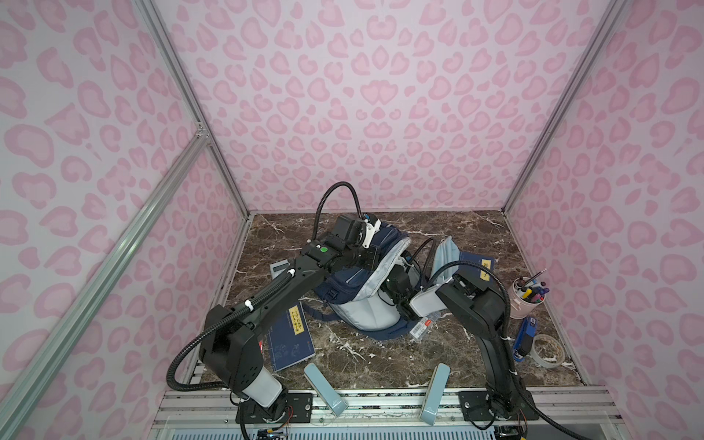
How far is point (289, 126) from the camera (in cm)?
96.9
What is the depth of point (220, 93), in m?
0.876
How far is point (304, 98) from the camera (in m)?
0.899
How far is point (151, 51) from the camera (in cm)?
73.6
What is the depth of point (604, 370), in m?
0.788
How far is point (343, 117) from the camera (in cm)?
95.2
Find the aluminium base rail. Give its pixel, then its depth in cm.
(386, 406), 76.5 cm
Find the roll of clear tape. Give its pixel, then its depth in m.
(548, 351), 0.844 m
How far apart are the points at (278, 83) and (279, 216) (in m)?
0.546
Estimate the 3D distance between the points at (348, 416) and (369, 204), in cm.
81.1
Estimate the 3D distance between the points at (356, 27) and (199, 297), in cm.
98.4
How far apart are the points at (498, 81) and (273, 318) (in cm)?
93.8
